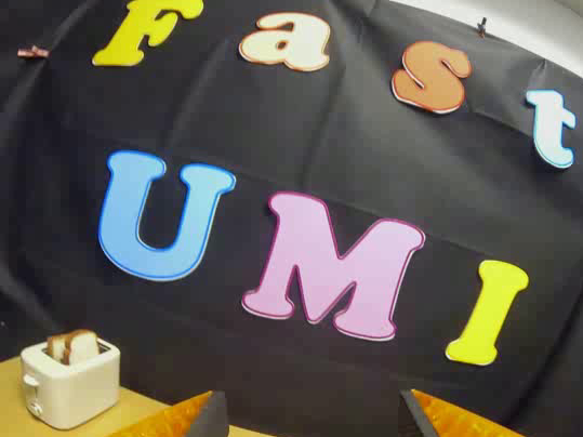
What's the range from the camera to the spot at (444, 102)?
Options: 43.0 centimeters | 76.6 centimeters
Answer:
76.6 centimeters
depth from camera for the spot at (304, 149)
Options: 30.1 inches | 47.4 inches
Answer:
30.1 inches
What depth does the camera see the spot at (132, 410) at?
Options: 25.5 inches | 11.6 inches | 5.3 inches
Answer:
25.5 inches
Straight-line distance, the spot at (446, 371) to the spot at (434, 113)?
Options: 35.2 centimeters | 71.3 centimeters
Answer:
71.3 centimeters
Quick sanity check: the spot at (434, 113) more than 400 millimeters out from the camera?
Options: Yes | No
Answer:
Yes
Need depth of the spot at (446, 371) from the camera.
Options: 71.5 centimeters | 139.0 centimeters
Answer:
71.5 centimeters
